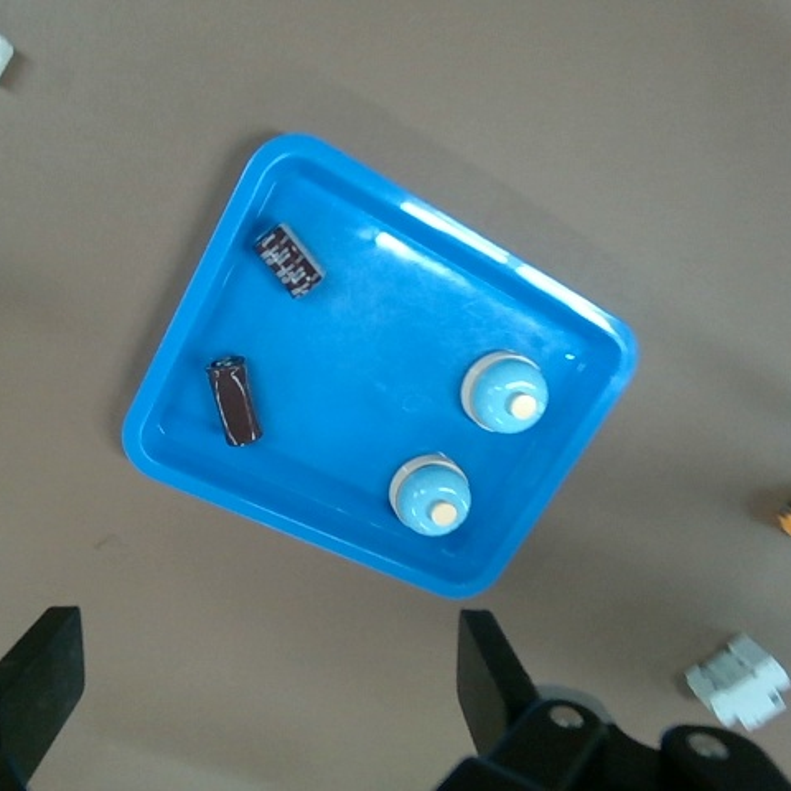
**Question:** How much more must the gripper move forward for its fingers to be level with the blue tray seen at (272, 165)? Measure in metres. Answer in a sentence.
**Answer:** Projected onto the approach axis, the distance from the fingertips to the blue tray seen at (272, 165) comes to 0.265 metres.

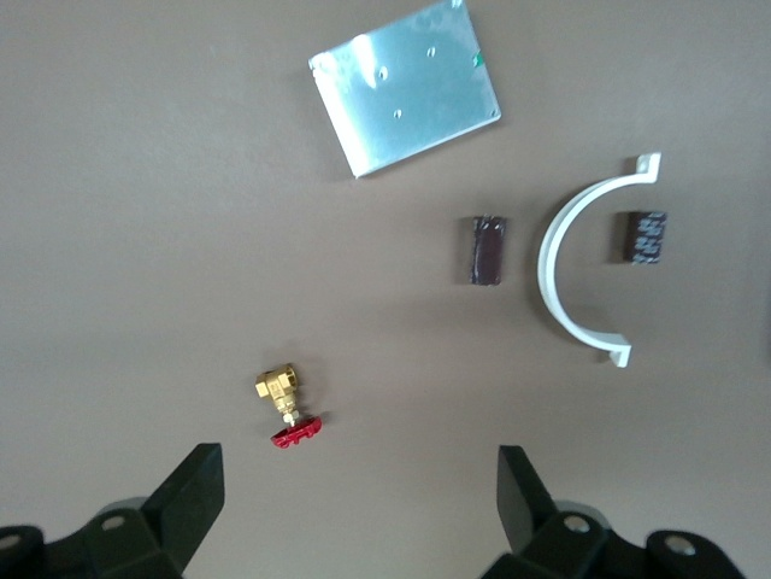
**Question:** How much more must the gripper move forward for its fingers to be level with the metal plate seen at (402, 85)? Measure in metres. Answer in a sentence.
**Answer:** Projected onto the approach axis, the distance from the fingertips to the metal plate seen at (402, 85) comes to 0.231 metres.

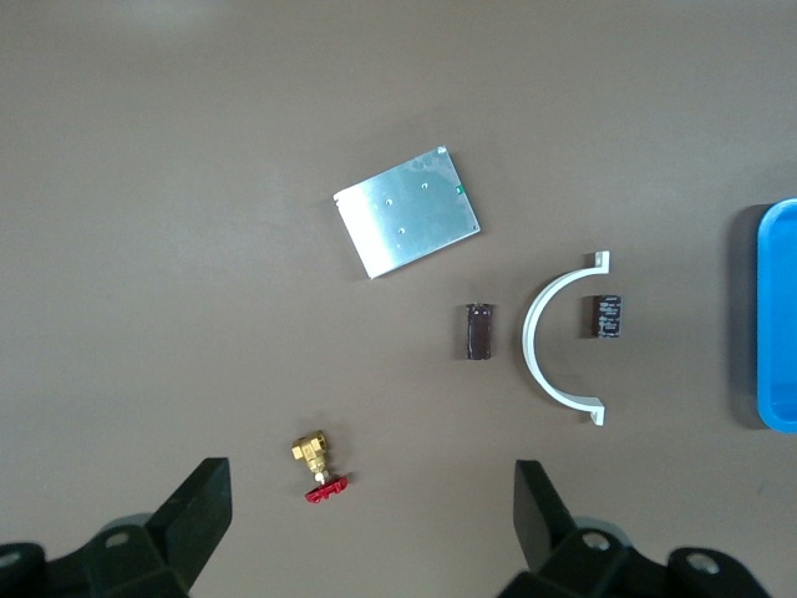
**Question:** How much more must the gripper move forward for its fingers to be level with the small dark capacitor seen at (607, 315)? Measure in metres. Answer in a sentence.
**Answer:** Projected onto the approach axis, the distance from the fingertips to the small dark capacitor seen at (607, 315) comes to 0.375 metres.

